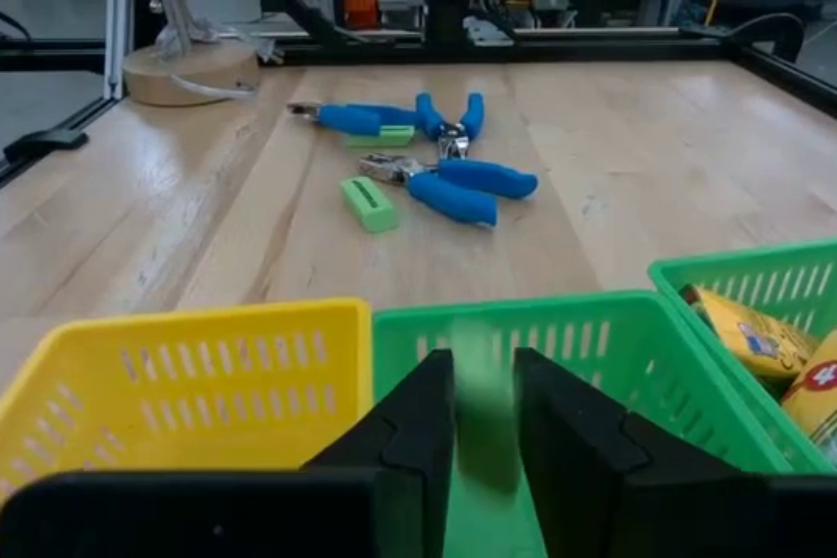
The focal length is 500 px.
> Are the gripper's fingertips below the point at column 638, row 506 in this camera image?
No.
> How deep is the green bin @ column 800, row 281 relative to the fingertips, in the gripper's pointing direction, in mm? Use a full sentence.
In the pointing direction, the distance still to close between the jaws and the green bin @ column 800, row 281 is 108 millimetres.
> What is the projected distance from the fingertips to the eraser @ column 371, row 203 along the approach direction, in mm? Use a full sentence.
The approach-axis offset between the TCP and the eraser @ column 371, row 203 is 234 millimetres.
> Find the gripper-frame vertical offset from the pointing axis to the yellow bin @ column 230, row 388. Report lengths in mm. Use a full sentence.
In the gripper frame, the yellow bin @ column 230, row 388's up/down displacement from the approach line is 50 millimetres down.
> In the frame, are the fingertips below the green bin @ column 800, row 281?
Yes.
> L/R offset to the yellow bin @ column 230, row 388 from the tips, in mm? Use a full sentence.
Seen from the wrist camera, the yellow bin @ column 230, row 388 is offset from the fingertips by 88 millimetres left.
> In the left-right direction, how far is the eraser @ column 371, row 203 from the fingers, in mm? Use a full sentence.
Taken left-right from the claw, the eraser @ column 371, row 203 is located 52 millimetres left.
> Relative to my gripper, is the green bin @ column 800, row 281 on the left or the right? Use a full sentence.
The side of the gripper that the green bin @ column 800, row 281 is on is the right.
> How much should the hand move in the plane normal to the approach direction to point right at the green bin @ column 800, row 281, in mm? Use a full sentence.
The sideways and vertical offset from the gripper's axis to the green bin @ column 800, row 281 is 150 millimetres right and 20 millimetres down.
